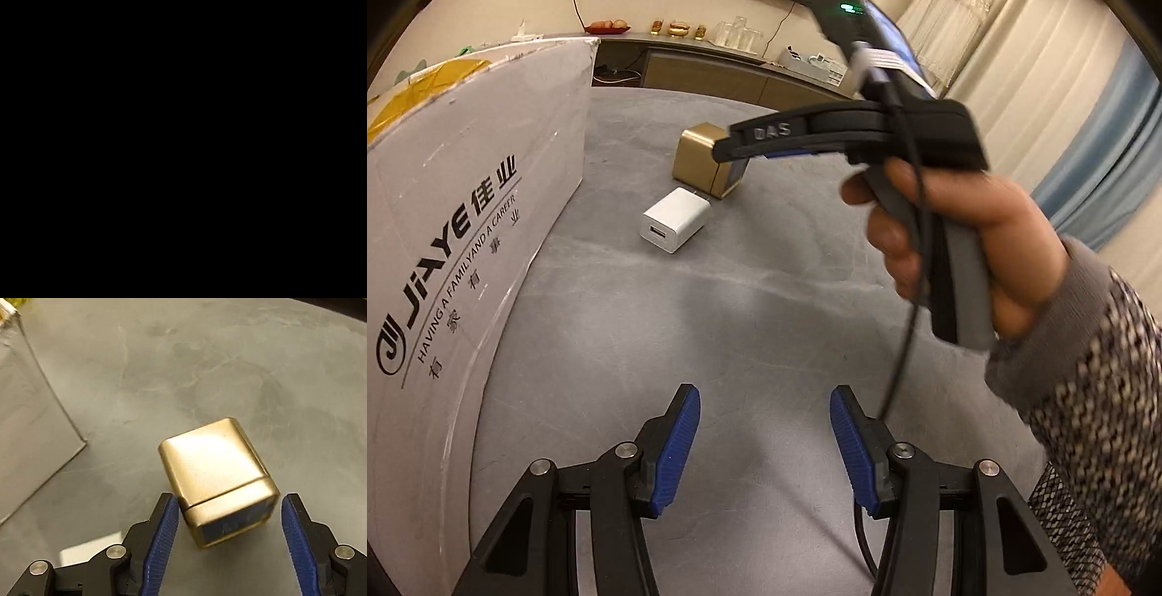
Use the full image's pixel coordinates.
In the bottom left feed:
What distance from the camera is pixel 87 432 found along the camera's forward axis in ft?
0.714

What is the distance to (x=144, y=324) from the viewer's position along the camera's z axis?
30.4cm

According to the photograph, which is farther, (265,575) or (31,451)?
(31,451)

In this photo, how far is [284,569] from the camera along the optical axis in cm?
13.9

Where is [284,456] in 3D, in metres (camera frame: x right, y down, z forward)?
(0.071, 0.007, 0.181)

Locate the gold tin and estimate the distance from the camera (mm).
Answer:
[219, 477], 128 mm

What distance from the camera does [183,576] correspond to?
147 mm

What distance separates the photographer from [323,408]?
0.654ft

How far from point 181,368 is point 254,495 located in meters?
0.162

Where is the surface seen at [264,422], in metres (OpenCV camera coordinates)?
(0.062, -0.018, 0.199)

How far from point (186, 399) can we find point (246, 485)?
0.118 meters

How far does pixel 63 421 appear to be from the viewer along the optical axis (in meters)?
0.176

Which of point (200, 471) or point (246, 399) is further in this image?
point (246, 399)

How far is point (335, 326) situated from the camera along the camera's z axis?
265 mm

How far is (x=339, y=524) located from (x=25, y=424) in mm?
210

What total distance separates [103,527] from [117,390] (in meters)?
0.127

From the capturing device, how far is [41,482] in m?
0.189

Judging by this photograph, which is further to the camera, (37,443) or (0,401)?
(37,443)
